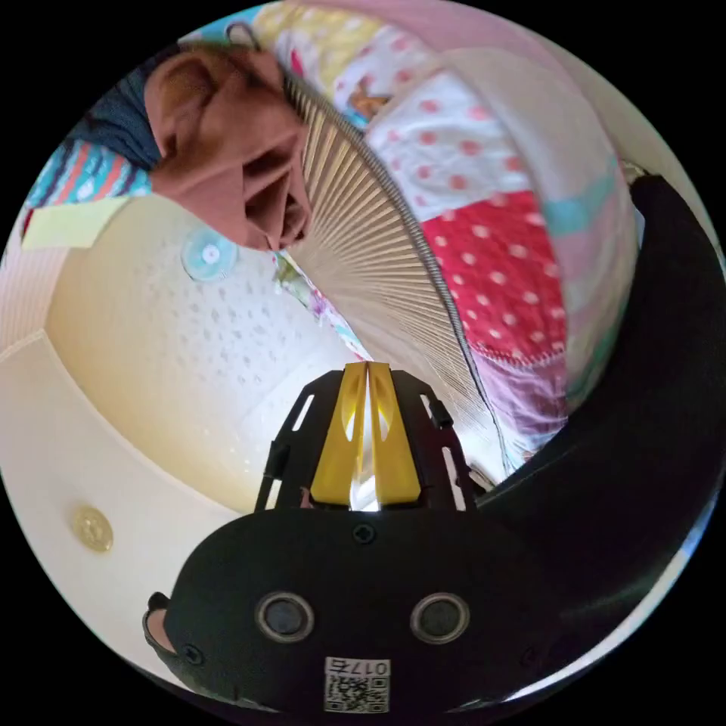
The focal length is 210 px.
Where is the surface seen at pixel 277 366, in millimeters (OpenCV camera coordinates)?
(-603, -47, 1409)

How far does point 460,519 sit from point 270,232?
9.83 inches

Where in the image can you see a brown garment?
[227,144]

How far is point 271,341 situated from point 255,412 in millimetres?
568

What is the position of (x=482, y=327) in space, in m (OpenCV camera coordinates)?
(0.073, -0.029, 0.119)

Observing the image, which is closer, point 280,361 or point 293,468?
point 293,468

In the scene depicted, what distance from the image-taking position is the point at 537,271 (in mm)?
69

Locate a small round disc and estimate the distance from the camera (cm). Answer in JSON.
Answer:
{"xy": [209, 255], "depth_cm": 82.8}

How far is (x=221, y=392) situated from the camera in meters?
1.335

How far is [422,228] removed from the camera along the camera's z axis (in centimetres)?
10.1

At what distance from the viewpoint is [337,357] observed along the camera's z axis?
60.14 inches

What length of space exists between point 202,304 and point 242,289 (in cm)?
29.0

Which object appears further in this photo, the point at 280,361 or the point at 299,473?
the point at 280,361

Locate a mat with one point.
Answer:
(379, 265)

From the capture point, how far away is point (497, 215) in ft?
0.207

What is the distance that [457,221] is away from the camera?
0.260 ft

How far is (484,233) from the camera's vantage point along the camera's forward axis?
7.4cm

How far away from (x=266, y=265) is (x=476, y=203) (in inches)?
54.62

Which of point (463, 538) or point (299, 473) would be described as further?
point (299, 473)

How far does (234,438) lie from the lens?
149.9cm
